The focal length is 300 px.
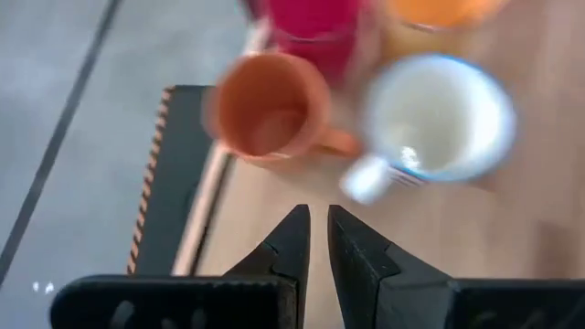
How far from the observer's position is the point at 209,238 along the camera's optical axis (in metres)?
0.303

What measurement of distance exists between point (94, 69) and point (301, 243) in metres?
1.824

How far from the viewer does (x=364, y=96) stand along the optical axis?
30.7cm

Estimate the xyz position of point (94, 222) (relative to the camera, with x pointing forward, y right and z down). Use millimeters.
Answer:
(1299, -885, 246)

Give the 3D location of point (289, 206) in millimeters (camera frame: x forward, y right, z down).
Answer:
(296, -5, 39)

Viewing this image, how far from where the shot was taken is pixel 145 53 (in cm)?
146.2

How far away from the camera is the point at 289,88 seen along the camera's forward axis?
0.250 m

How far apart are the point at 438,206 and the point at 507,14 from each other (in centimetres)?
24.8

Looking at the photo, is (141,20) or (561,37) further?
(141,20)

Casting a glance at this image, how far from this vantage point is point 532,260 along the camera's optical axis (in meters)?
0.290

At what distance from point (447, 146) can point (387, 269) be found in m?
0.146

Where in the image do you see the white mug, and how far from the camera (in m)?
(441, 117), 0.187 m

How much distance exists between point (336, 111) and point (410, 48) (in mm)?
102

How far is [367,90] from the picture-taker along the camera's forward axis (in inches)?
12.13

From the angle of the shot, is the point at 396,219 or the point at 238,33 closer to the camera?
the point at 396,219

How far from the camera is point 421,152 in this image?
0.605 ft

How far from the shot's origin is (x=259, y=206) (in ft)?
0.988

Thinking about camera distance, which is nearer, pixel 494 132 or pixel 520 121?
pixel 494 132
